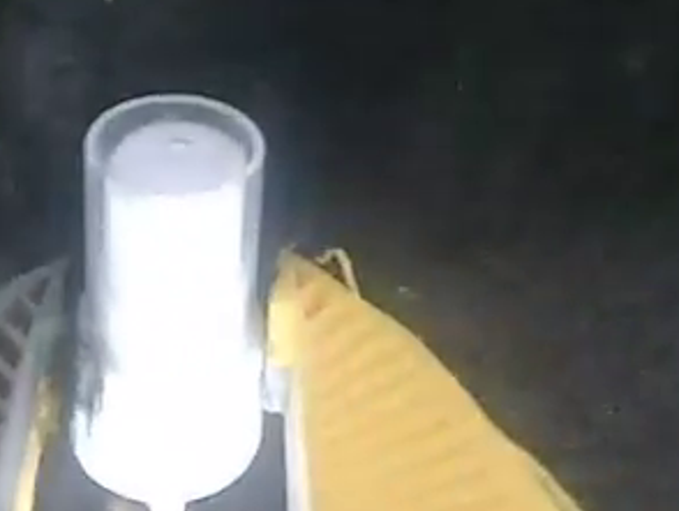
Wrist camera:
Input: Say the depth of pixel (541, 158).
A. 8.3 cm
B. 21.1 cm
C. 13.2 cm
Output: C.
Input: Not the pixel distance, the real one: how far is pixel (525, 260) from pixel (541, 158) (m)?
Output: 0.017 m
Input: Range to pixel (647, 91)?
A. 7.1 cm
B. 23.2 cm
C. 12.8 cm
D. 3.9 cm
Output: C.
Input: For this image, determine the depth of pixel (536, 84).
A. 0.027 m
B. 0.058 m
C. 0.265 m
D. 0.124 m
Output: D.
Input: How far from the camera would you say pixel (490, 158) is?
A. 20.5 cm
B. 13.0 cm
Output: B.
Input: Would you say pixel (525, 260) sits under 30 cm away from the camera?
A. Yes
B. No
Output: A.
